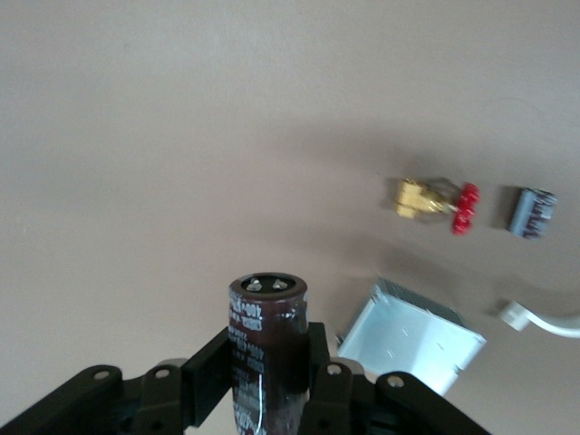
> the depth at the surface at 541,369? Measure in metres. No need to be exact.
approx. 0.43 m
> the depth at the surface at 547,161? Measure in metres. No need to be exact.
approx. 0.35 m
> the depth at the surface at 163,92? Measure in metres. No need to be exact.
approx. 0.36 m
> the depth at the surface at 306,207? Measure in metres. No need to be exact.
approx. 0.38 m
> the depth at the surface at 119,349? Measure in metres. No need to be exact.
approx. 0.47 m
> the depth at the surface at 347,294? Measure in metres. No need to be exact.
approx. 0.41 m
